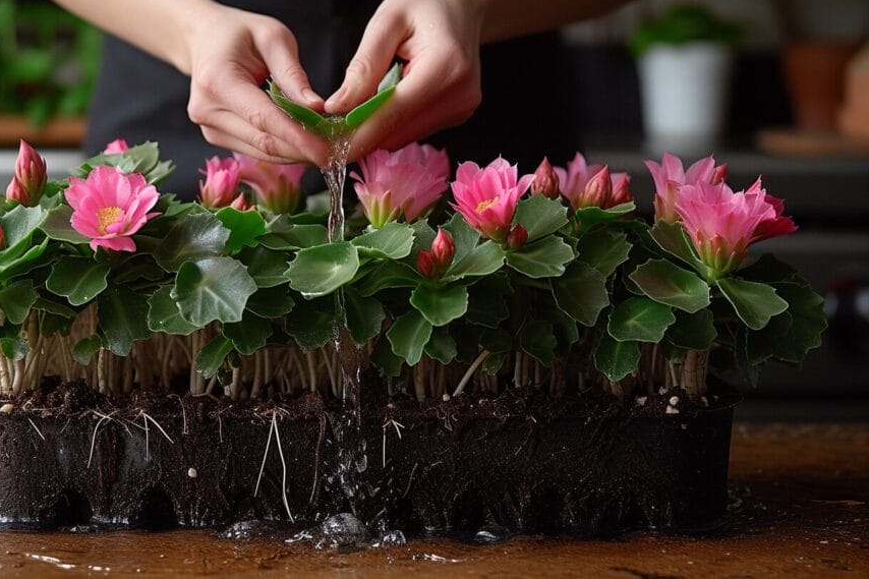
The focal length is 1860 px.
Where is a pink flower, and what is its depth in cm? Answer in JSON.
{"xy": [729, 221], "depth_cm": 113.8}
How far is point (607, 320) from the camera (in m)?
1.16
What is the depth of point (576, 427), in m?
1.17
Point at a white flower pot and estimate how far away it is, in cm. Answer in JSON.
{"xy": [685, 96], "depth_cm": 256.2}
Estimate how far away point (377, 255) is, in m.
1.13
